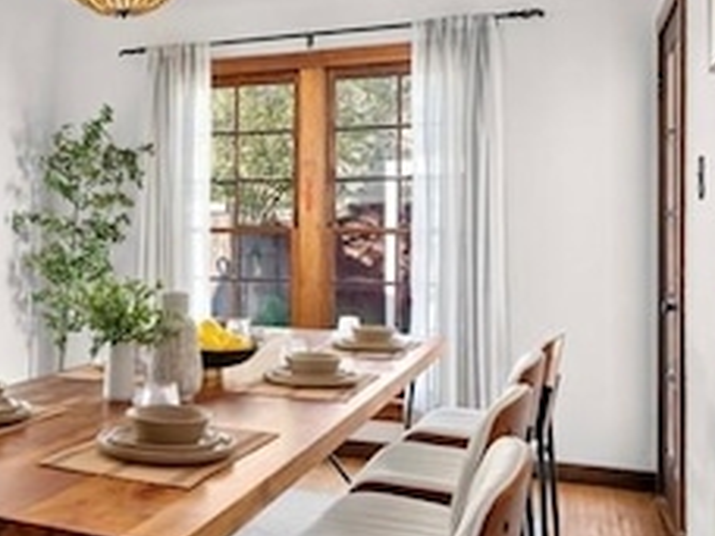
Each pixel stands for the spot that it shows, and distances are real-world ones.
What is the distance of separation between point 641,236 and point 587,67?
83cm

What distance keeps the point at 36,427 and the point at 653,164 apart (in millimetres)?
3619

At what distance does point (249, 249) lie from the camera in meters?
5.76

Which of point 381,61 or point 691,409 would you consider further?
point 381,61

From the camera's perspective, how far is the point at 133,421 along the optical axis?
6.37 ft

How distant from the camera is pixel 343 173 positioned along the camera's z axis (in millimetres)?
5649

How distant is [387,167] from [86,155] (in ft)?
5.36

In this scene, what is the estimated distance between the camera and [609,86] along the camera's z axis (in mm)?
5202

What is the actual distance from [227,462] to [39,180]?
166 inches

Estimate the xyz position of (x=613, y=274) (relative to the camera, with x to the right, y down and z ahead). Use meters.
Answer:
(1.13, 0.02, 5.24)

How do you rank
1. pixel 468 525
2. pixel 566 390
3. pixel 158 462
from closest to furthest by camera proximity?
pixel 468 525
pixel 158 462
pixel 566 390

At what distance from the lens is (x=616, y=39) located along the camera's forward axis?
205 inches

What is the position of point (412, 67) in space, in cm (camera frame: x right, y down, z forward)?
(25, -102, 545)

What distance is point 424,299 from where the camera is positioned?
5.38m

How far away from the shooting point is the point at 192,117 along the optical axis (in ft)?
18.5

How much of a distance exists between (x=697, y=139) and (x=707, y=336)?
0.66 meters

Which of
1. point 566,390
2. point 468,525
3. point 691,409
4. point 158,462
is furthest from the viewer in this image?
point 566,390

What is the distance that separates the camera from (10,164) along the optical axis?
5465mm

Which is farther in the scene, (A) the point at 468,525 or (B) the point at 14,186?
(B) the point at 14,186

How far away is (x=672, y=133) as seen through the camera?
14.6ft

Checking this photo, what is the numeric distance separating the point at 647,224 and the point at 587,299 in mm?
432

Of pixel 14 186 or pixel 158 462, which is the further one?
pixel 14 186

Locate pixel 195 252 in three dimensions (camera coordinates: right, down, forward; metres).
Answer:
(-0.89, -0.09, 5.65)
